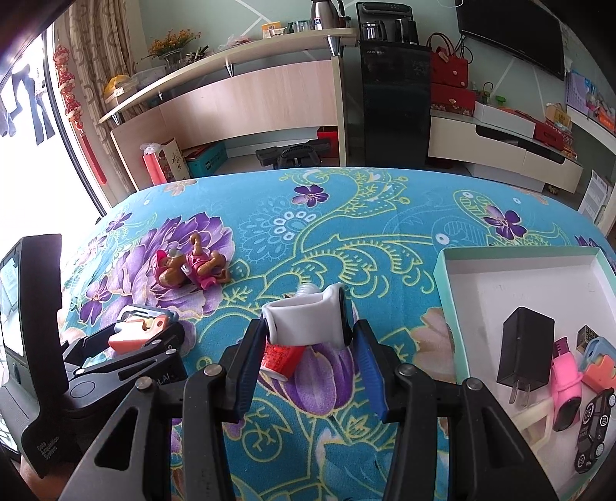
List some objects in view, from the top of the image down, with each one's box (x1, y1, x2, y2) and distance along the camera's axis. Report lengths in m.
red handbag: [431, 83, 475, 116], 0.874 m
red cup: [260, 340, 306, 382], 0.139 m

